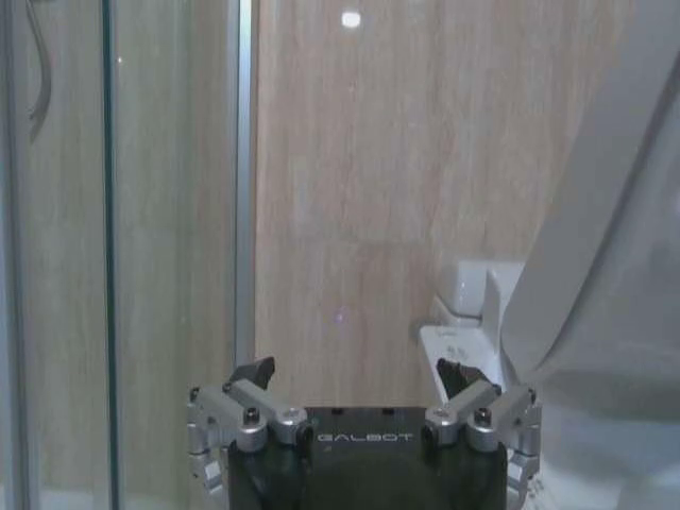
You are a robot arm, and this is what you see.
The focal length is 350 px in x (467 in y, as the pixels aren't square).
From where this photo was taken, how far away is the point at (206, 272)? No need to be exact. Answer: 67 cm
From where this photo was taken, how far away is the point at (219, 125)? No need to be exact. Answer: 65 cm
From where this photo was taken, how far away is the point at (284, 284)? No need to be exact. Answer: 68 cm
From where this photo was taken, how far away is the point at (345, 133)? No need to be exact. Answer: 68 cm
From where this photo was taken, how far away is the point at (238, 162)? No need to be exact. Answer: 66 cm
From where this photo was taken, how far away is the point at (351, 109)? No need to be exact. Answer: 68 cm
